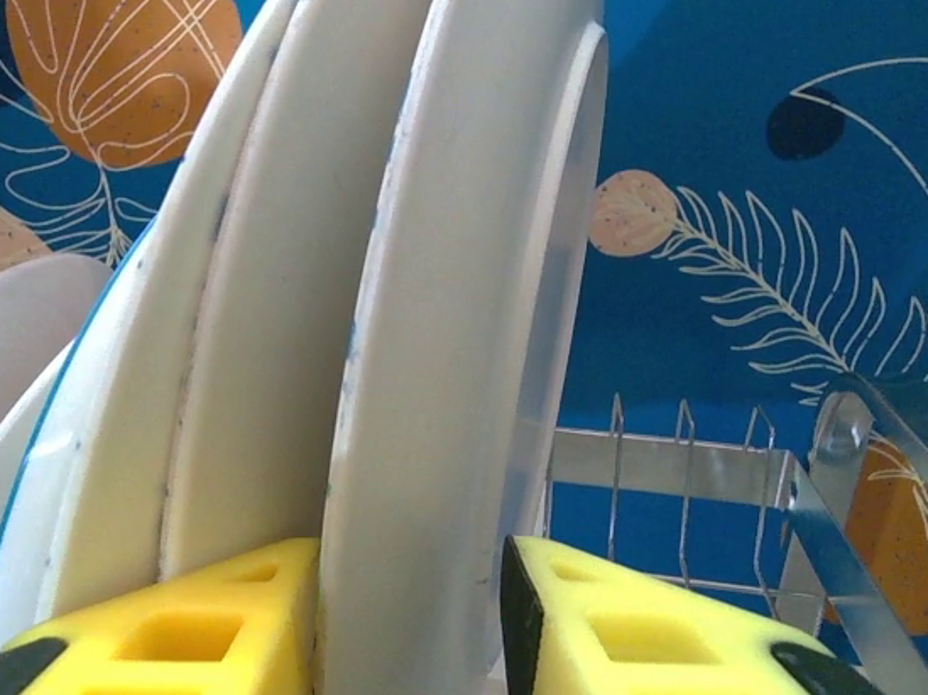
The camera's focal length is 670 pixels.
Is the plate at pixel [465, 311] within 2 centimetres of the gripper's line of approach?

No.

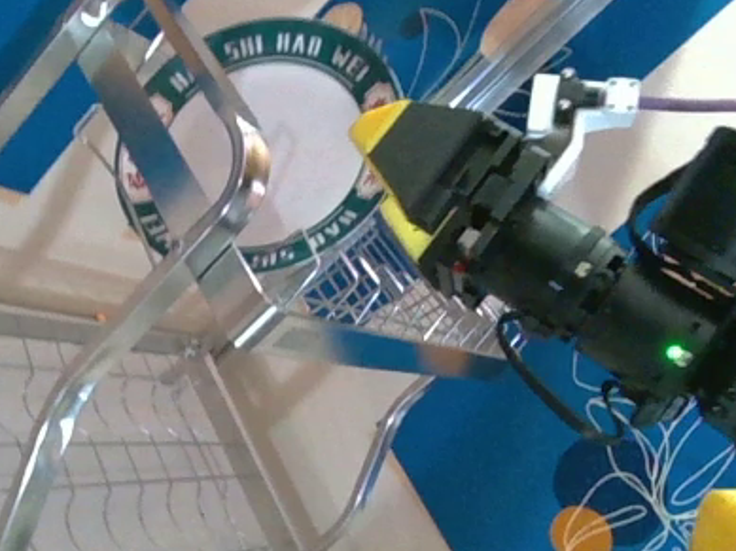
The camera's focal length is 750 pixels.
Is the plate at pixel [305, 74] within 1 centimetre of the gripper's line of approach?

No.

